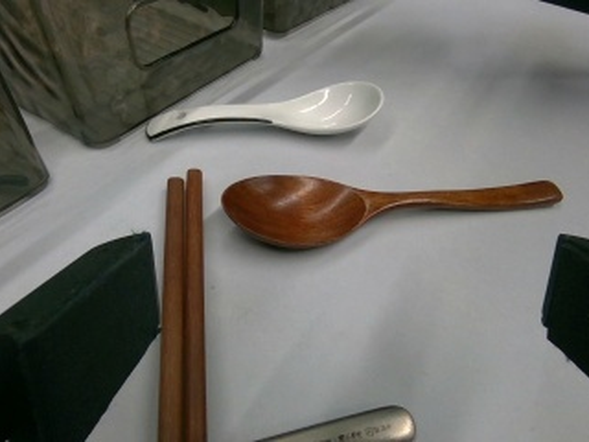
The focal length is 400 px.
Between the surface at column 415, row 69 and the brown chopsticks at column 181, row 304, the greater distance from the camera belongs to the surface at column 415, row 69.
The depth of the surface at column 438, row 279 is 179 mm.
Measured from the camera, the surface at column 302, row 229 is 174 mm away.
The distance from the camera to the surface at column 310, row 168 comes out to 221 mm.
